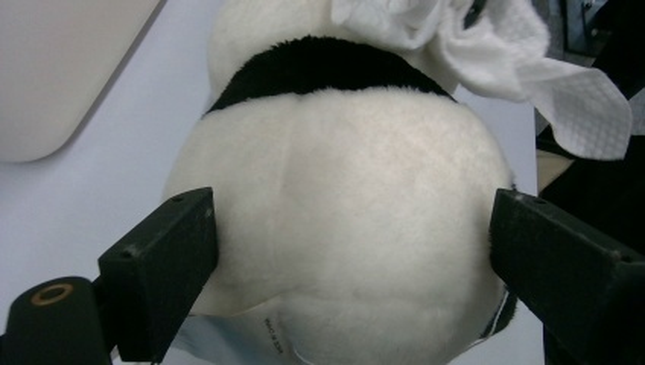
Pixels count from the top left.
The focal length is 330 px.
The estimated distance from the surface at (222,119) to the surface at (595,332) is 11.0 cm.
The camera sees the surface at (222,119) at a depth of 11.1 cm.
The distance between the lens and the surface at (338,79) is 10.8 cm.
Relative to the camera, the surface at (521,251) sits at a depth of 8.2 cm.
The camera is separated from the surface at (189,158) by 11.2 cm.
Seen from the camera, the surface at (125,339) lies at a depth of 6.4 cm.
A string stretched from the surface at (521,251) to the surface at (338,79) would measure 7.3 cm.
